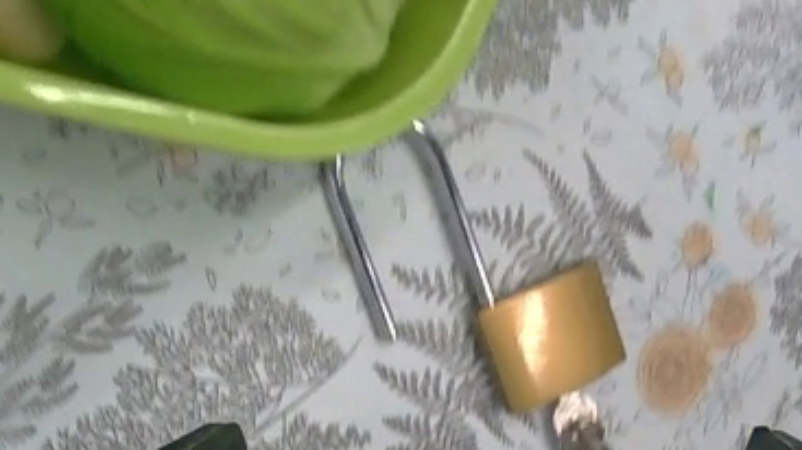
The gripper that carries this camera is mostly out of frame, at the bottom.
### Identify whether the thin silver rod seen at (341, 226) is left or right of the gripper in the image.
I'd say left.

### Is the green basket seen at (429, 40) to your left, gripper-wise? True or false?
True.

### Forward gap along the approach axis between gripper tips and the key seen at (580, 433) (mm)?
Looks like 121 mm.

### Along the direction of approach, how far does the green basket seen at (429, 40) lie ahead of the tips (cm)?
14.0 cm ahead.

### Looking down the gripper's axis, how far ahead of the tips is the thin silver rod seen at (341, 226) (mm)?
Estimated 148 mm.

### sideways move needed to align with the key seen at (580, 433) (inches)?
1.3 in to the right, more or less.

